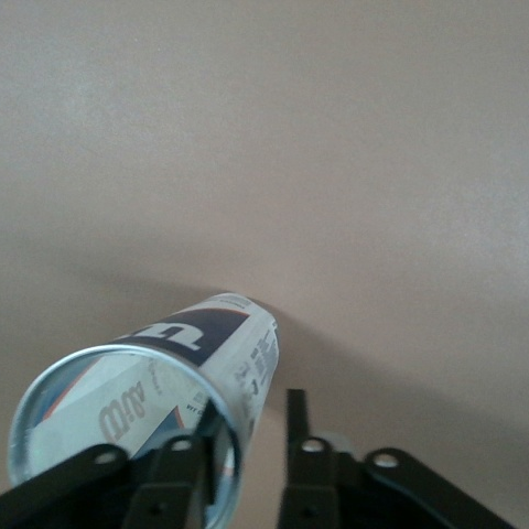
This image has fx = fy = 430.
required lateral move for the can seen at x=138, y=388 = left
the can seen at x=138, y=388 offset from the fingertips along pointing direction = 6 cm
